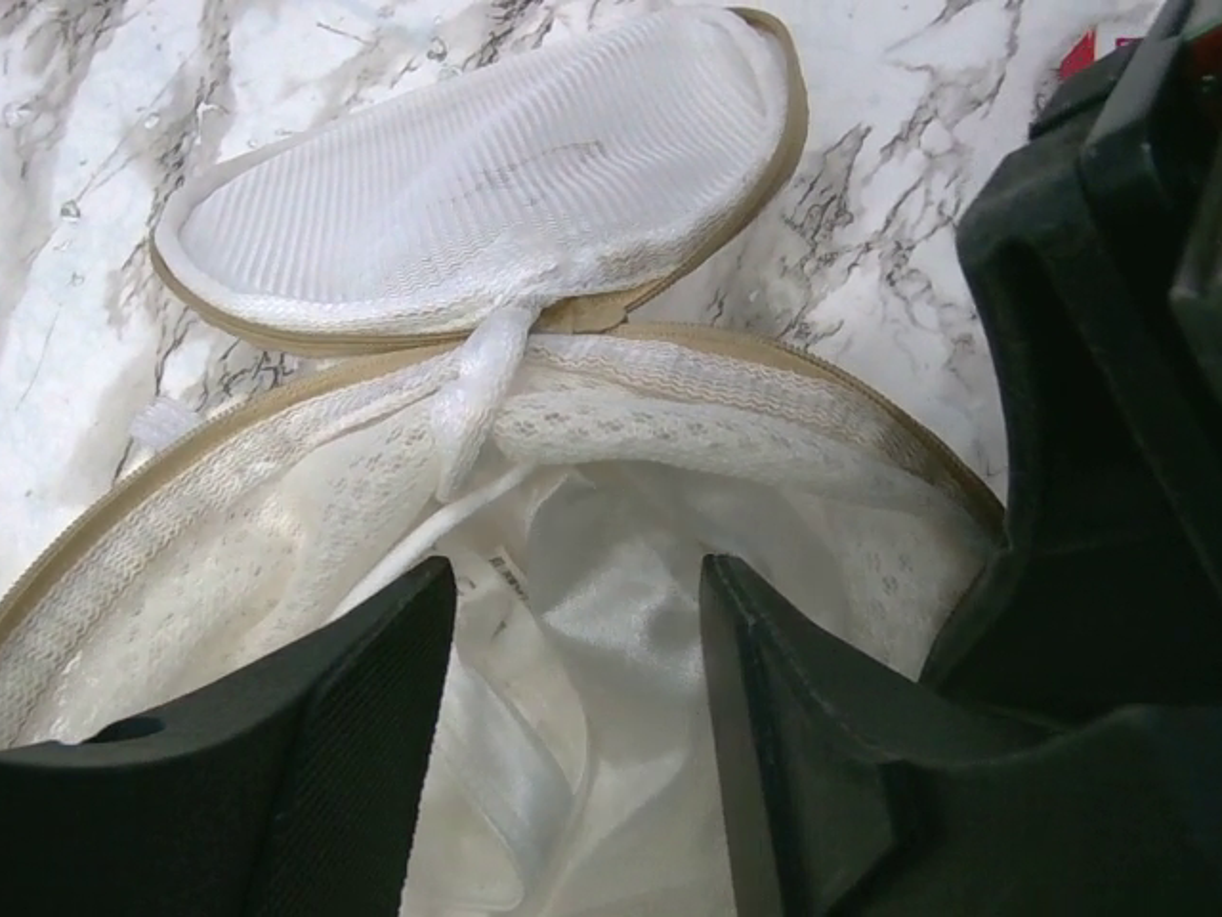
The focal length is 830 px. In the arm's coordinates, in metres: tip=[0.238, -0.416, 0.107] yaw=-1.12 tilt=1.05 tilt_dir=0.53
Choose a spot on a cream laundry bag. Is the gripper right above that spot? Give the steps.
Cream laundry bag: at (556, 444)
Spot straight below the gripper: (578, 572)
Gap right in the image ≈ 0.001 m
Gap up in the image ≈ 0.018 m
Image right, in the arm's axes = (cos(yaw), sin(yaw)) = (cos(-1.12), sin(-1.12)) = (0.436, -0.900)
Image up, in the arm's axes = (-sin(yaw), cos(yaw)) = (0.900, 0.436)
Move = gap right × image right + gap up × image up = 0.001 × (0.436, -0.900) + 0.018 × (0.900, 0.436) = (0.017, 0.007) m
Target = tip + move = (0.238, -0.416) + (0.017, 0.007) = (0.255, -0.409) m
Distance to move = √(0.017² + 0.007²) = 0.018 m
Lined up (within 0.02 m)? 0.018 < 0.02, so yes
